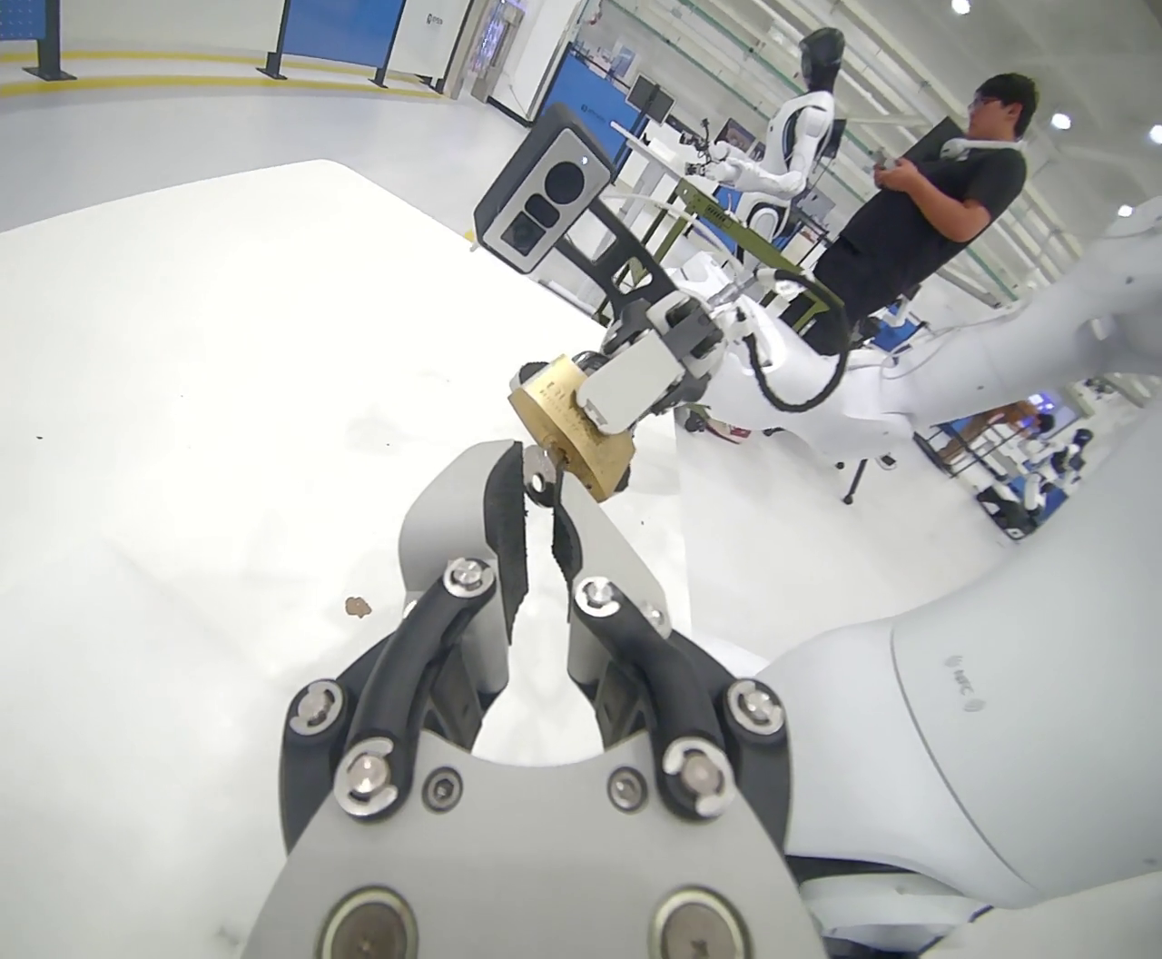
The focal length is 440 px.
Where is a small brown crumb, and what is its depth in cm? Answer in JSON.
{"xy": [358, 604], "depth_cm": 23.9}
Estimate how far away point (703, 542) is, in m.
1.74
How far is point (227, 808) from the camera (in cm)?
16.0
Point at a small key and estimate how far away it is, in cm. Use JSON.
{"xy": [545, 472], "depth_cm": 13.0}
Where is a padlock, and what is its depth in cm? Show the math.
Position in the image: (568, 428)
Endpoints: (535, 374), (617, 484)
Size in pixels = √((617 - 535)² + (484 - 374)²) = 137 px
Physical size ≈ 4.5 cm
Distance from the camera = focal length · physical size / size in pixels = 440 · 4.5 / 137 = 14.5 cm
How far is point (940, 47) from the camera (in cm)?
348.0
